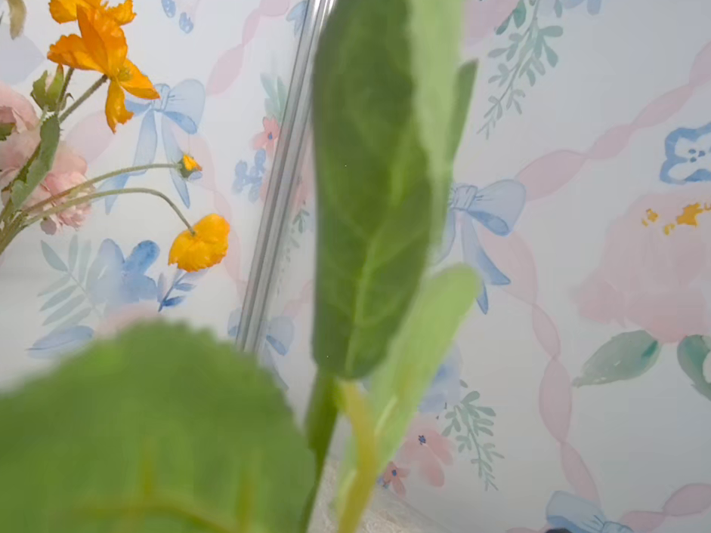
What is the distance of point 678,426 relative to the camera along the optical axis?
1.957 feet

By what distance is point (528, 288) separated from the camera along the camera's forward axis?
0.67m

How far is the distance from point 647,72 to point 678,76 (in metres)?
0.03

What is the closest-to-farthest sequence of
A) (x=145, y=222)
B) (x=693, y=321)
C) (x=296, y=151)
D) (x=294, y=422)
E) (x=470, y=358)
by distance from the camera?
(x=294, y=422) < (x=693, y=321) < (x=145, y=222) < (x=470, y=358) < (x=296, y=151)

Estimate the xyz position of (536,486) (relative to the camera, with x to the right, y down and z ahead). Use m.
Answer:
(0.222, 0.263, 0.664)

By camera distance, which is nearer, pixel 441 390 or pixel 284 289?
pixel 441 390

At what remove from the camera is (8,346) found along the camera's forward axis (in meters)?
0.52

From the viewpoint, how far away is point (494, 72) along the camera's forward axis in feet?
2.30

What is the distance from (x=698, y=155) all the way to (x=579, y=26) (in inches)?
7.07

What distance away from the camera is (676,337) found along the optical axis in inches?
23.61

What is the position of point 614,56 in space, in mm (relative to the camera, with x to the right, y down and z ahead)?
(260, -199, 636)

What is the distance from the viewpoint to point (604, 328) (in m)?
0.63

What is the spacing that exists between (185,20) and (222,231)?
291 millimetres

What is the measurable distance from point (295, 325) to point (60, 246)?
1.317 ft

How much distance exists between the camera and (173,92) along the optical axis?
0.64 meters

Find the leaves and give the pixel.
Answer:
(51, 516)

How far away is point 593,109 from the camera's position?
64.4 centimetres

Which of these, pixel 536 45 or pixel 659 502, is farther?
pixel 536 45
